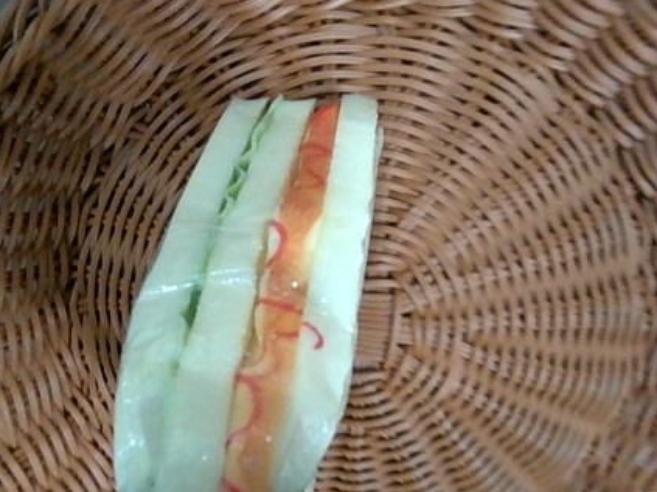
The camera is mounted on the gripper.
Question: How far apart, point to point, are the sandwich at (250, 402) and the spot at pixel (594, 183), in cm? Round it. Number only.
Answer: 15

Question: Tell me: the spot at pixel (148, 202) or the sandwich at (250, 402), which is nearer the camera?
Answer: sandwich at (250, 402)

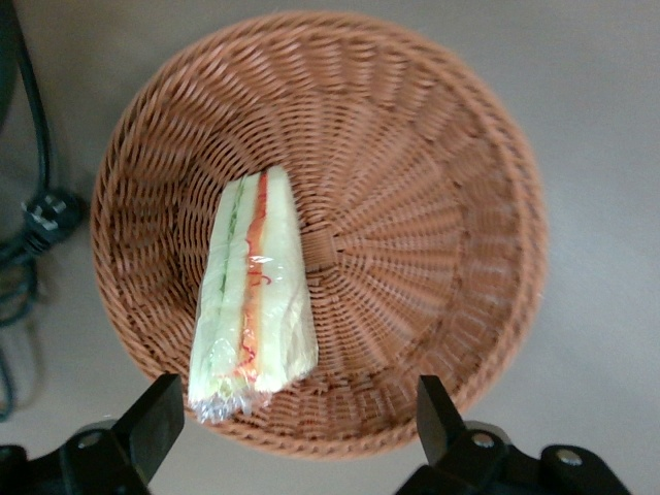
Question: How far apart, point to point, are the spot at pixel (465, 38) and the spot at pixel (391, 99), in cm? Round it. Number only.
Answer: 7

